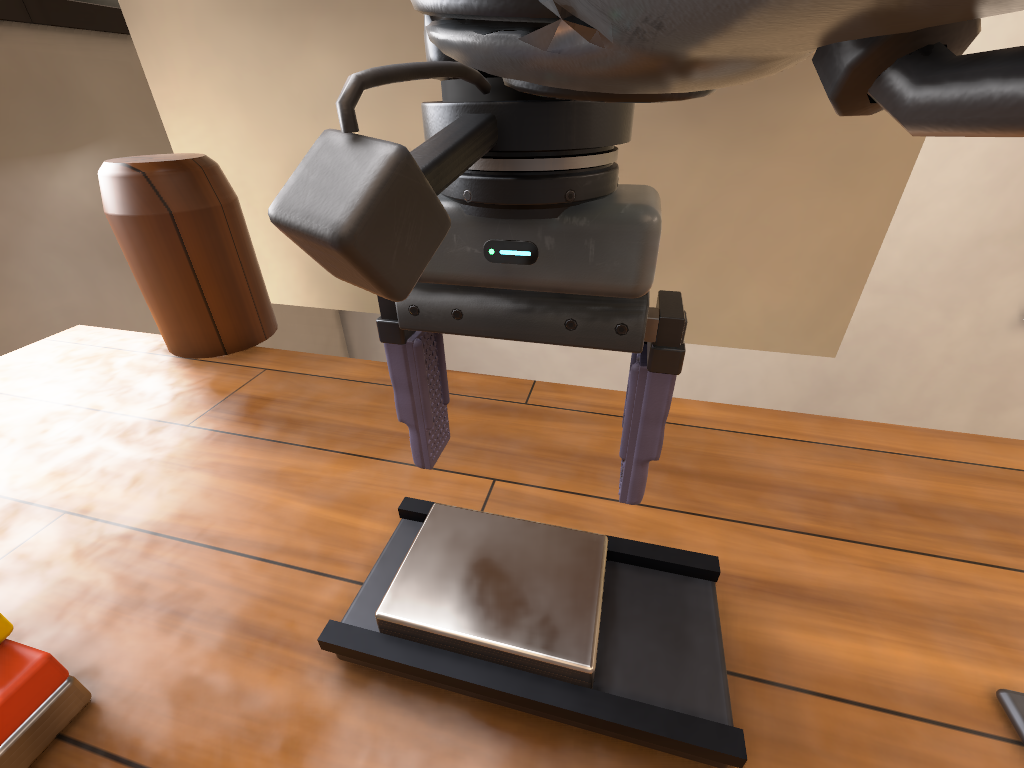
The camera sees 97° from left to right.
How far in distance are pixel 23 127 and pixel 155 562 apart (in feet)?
4.157

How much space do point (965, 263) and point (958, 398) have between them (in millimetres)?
530

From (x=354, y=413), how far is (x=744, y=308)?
19.91 inches

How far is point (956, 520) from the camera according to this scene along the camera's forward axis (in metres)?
0.356

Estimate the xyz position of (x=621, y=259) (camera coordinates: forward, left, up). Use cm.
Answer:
(14.7, -3.5, 4.0)

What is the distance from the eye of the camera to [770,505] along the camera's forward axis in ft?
1.221

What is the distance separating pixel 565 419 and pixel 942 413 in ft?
6.634

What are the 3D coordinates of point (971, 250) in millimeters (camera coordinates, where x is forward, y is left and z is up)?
(1452, -1458, 423)

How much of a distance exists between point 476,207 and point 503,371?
1.994 meters

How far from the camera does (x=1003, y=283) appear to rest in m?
1.476

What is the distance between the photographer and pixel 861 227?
524 millimetres

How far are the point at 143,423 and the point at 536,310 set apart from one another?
510 mm

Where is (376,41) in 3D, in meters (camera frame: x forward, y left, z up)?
(0.549, 0.163, 0.411)

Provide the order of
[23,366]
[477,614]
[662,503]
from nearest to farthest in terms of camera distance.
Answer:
[477,614], [662,503], [23,366]

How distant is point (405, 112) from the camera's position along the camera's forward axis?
583mm

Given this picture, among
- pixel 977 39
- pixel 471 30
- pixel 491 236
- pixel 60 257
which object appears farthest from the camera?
pixel 977 39

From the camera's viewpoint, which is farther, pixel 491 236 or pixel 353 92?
pixel 491 236

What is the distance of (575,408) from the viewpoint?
1.613 ft

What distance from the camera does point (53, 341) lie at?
0.649 m

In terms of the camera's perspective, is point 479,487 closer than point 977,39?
Yes

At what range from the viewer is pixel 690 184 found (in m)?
0.545

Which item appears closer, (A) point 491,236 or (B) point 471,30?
(B) point 471,30

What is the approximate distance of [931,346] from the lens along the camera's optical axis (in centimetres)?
162.6
